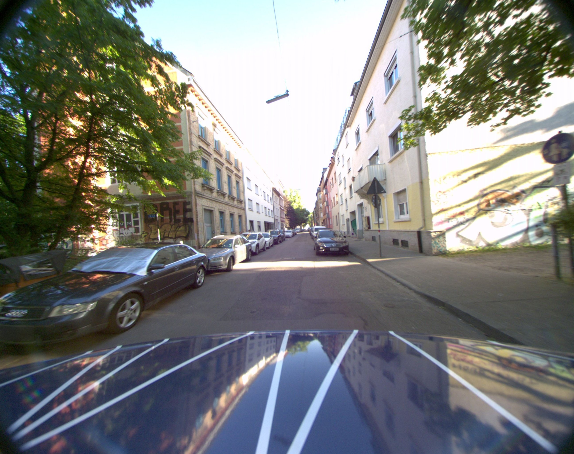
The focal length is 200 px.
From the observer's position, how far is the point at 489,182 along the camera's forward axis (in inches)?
296

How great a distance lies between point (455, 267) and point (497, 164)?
454 centimetres

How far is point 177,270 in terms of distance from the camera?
16.7 feet

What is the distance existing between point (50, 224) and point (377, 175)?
15.0 m

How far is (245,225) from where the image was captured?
2302 centimetres

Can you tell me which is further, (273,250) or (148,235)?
(273,250)

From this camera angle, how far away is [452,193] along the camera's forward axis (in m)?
7.65

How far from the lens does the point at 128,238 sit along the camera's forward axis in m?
13.4

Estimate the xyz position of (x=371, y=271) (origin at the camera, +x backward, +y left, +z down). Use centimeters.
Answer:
(-739, -307, 152)

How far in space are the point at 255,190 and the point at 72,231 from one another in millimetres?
21542

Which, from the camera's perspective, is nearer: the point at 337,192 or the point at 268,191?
the point at 337,192

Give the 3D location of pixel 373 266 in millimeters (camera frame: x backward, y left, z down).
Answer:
(-7748, -3277, 1432)

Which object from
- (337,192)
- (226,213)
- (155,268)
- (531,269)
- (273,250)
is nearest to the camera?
(155,268)

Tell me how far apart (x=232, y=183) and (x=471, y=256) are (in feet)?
60.5

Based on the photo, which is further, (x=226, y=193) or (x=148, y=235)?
(x=226, y=193)

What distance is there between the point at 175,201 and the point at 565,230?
15517mm

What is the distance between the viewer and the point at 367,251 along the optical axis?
11.2 meters

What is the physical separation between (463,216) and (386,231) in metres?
4.75

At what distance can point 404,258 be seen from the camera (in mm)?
8188

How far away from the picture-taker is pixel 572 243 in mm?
3704

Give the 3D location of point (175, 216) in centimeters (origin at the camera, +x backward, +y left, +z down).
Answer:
(-1295, 723, -84)

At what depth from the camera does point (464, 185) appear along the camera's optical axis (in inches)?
299

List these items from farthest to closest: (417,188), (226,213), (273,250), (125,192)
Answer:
(226,213) → (273,250) → (125,192) → (417,188)
